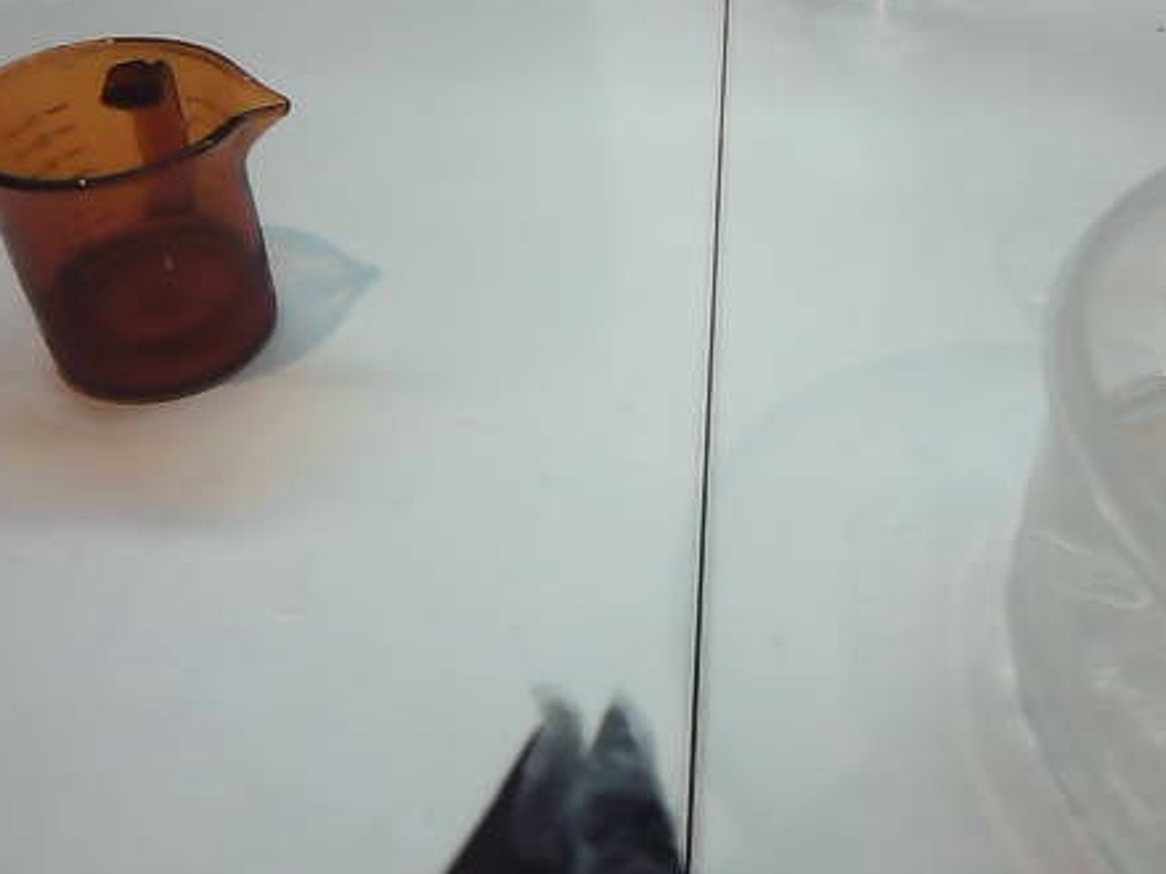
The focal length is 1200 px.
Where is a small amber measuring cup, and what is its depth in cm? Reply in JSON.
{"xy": [102, 146], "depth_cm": 27.0}
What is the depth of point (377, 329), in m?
0.291
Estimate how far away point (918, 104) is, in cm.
37.9
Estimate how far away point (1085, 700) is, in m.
0.215
